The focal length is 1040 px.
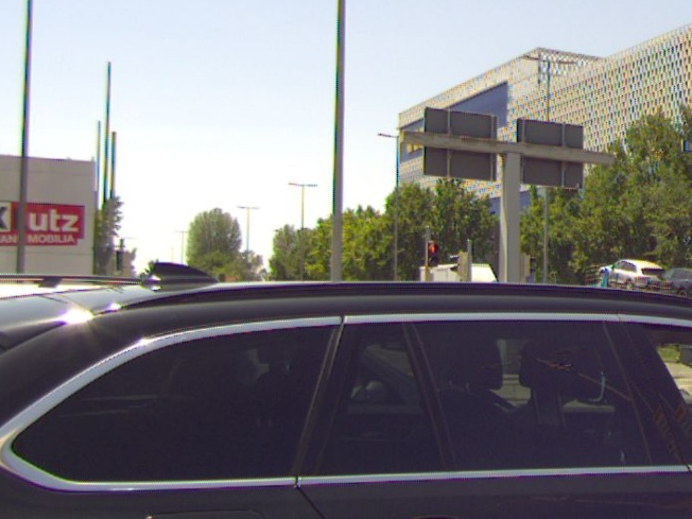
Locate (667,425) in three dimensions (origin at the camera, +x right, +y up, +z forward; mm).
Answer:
(1318, -658, 4147)

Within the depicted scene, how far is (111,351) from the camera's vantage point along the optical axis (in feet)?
7.93

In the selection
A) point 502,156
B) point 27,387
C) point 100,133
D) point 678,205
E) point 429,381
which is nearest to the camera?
point 27,387

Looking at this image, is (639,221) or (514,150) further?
(639,221)

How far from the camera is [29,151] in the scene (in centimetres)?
3669

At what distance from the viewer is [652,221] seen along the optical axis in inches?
2800

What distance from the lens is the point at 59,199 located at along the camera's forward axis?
1448 inches

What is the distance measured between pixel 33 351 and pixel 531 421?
174 cm

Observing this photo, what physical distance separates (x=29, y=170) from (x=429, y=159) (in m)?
14.7

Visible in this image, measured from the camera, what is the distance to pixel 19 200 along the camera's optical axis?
36.5 meters

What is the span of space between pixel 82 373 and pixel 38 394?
0.09 m

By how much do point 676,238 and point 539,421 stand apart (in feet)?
225

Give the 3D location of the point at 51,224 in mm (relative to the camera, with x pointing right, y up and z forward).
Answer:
(-9152, 1053, 36712)

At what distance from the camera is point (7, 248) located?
36.5 m

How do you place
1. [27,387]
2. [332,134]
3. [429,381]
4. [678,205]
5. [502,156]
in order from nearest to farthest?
[27,387]
[429,381]
[332,134]
[502,156]
[678,205]

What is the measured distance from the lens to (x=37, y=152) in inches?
1446

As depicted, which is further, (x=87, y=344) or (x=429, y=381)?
(x=429, y=381)

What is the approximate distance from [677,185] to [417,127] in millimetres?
46752

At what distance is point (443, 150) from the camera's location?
2810 cm

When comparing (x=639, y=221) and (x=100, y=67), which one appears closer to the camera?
(x=100, y=67)

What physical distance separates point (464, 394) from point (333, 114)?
20158mm

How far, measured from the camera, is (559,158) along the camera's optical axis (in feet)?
94.8

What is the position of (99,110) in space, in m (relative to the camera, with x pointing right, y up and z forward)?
(-9.98, 5.97, 47.79)
